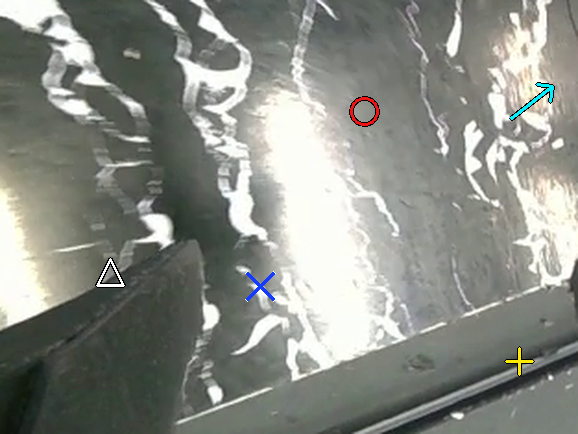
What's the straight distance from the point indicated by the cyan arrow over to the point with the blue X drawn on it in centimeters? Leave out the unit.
16.3

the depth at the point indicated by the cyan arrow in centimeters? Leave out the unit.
32.2

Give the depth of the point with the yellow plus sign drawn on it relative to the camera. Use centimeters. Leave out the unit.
33.7

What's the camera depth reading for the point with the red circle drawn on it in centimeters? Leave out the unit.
30.7

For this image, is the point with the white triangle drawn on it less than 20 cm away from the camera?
nope

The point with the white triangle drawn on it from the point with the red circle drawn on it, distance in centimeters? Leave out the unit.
12.2

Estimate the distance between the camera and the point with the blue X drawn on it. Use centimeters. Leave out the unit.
30.7

